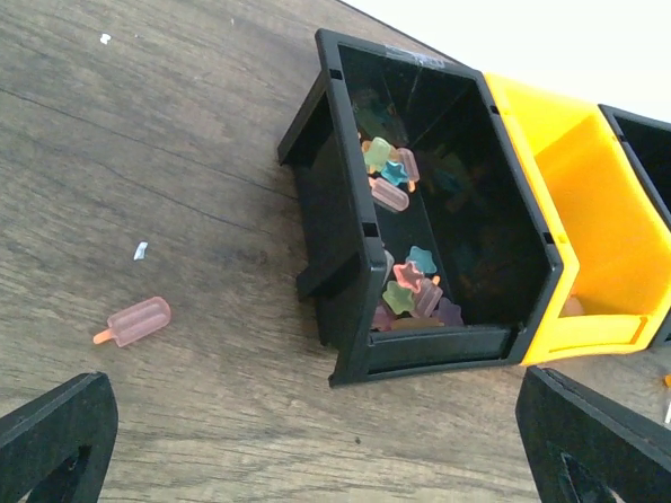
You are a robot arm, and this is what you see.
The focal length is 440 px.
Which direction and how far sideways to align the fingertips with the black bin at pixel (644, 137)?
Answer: It comes to 0.283 metres to the right.
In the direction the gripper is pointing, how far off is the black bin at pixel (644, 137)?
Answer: Something like 0.305 metres.
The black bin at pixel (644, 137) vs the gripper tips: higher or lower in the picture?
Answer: The black bin at pixel (644, 137) is higher in the picture.
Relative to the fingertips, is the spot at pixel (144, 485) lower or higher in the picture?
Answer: The spot at pixel (144, 485) is lower in the picture.
